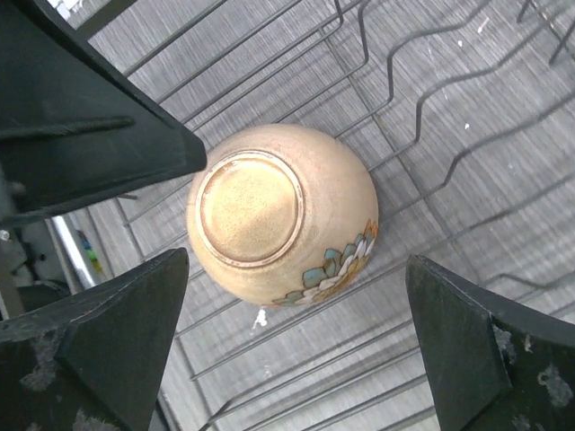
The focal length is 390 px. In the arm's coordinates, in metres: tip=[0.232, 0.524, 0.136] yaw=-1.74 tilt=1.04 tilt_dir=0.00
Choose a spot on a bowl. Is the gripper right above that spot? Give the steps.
Bowl: at (281, 211)
Spot straight below the gripper: (310, 262)
Gap right in the picture ≈ -0.013 m
Gap up in the picture ≈ 0.023 m
Picture right, in the arm's axes = (cos(yaw), sin(yaw)) = (cos(-1.74), sin(-1.74)) = (-0.168, -0.986)
Picture up, in the arm's axes = (-sin(yaw), cos(yaw)) = (0.986, -0.168)
Move = gap right × picture right + gap up × picture up = -0.013 × (-0.168, -0.986) + 0.023 × (0.986, -0.168) = (0.025, 0.009) m
New position = tip + move = (0.232, 0.524) + (0.025, 0.009) = (0.257, 0.533) m
Distance to move = √(0.025² + 0.009²) = 0.027 m
Lined up (within 0.02 m)? 0.027 ≥ 0.02, so no
